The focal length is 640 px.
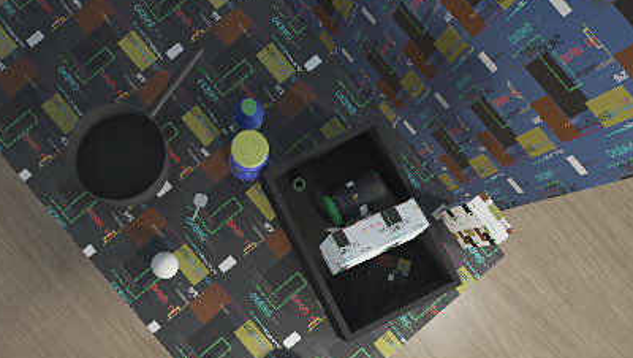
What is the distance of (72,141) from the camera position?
4.133 ft

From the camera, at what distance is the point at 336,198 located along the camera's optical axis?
50.64 inches

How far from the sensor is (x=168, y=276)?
51.15 inches

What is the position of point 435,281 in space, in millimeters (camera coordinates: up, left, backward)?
(-223, -258, -1409)

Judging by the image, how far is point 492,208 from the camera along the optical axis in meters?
1.27

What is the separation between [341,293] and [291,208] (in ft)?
0.70

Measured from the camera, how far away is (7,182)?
216.4 cm

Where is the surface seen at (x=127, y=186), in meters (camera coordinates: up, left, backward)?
(-0.014, 0.409, -1.353)

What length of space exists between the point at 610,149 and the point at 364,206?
495 millimetres

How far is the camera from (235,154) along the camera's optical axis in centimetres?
124.6

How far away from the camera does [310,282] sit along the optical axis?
4.465ft

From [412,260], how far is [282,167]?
365 mm

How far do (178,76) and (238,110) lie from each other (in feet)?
0.45

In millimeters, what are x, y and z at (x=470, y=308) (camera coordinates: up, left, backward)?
(-465, -549, -2326)

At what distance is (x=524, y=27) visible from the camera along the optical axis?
131.1cm

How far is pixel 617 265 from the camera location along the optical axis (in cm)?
242.7
